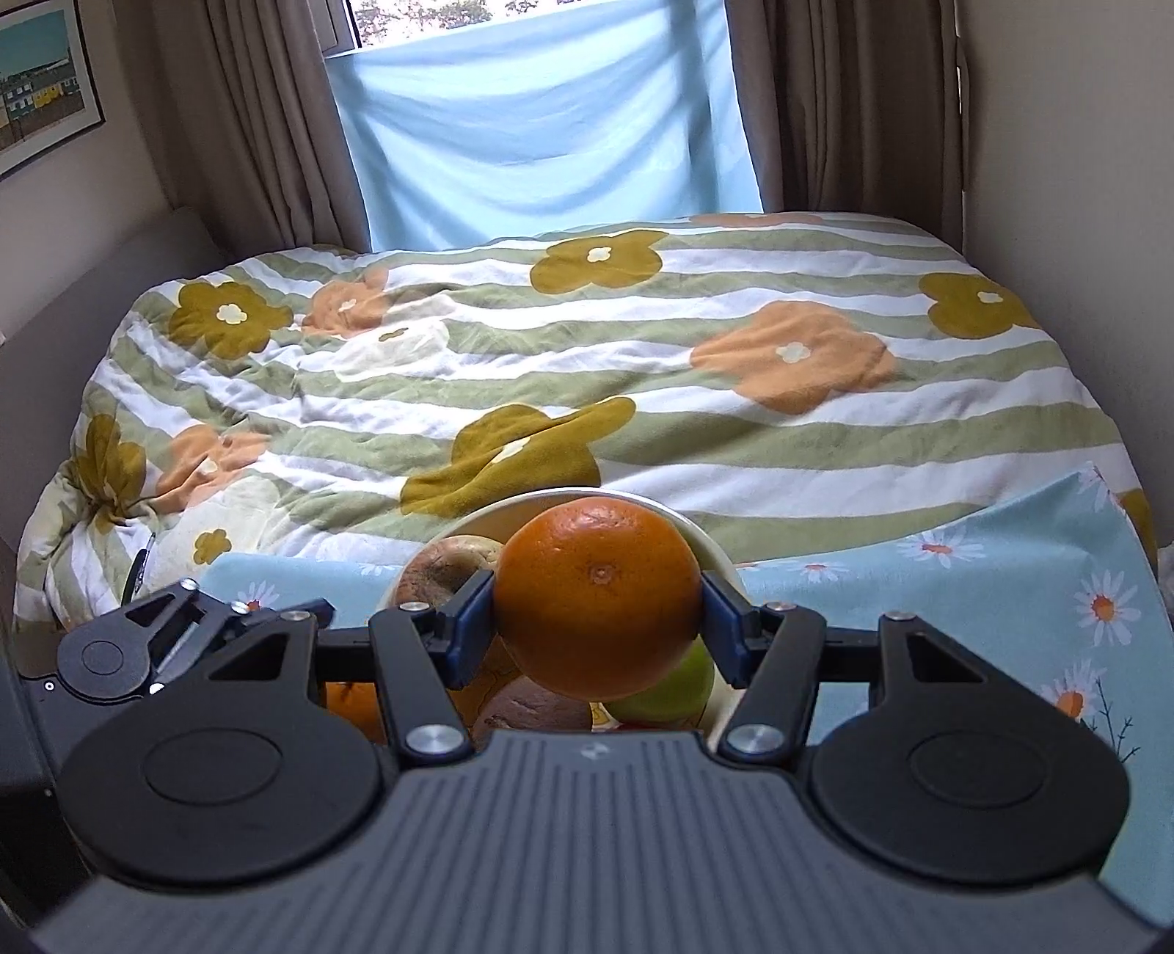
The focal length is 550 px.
How wide is the orange near x=596, y=588 from the gripper's point of view (m)? A rough figure will do.
Answer:
around 0.05 meters
Give the depth of the striped flowered quilt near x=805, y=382 relative to the camera. Answer in m. A rough figure will do.
Answer:
around 0.67 meters
quick check: the green apple or the orange near x=596, y=588 closer to cam?
Answer:
the orange
